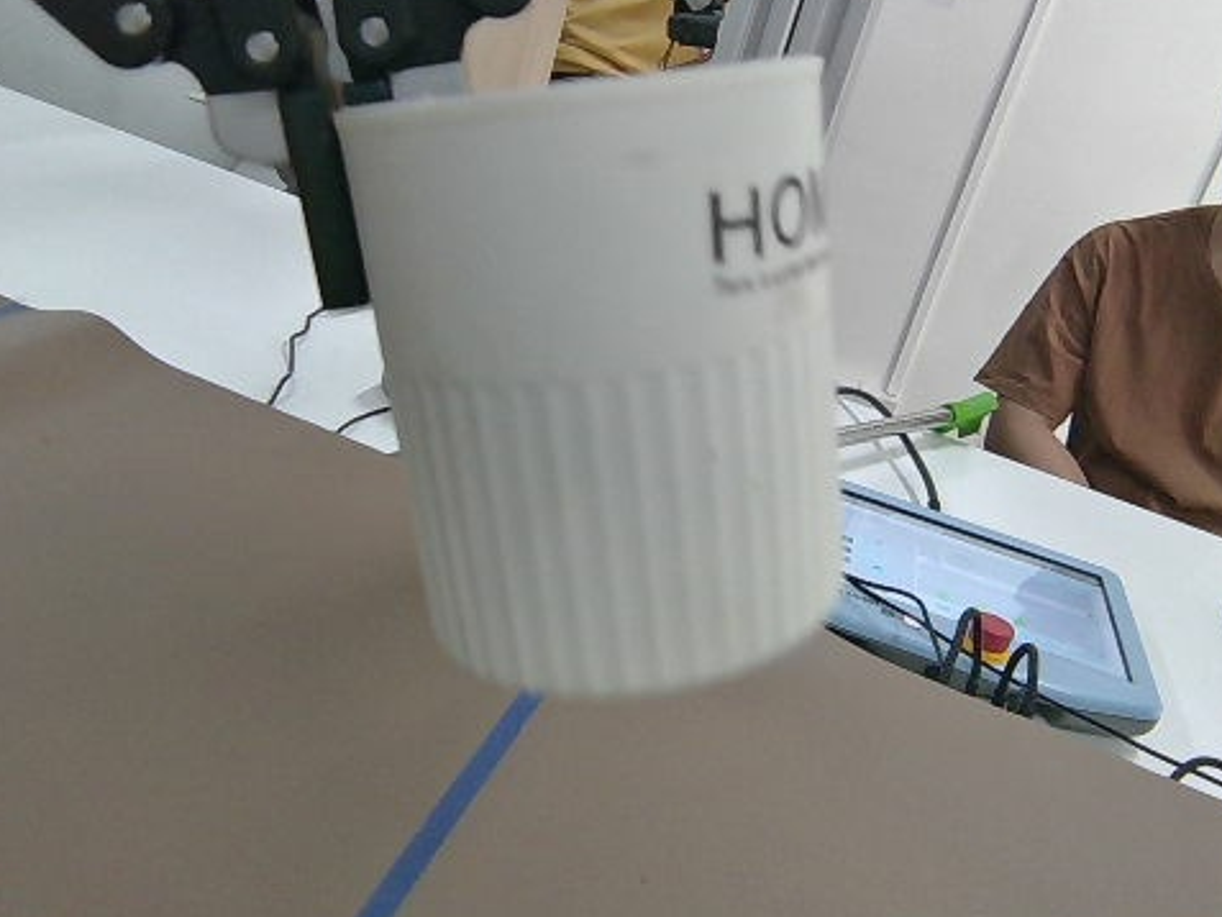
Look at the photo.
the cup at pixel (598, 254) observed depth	20.2 centimetres
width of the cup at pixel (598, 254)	8.5 centimetres
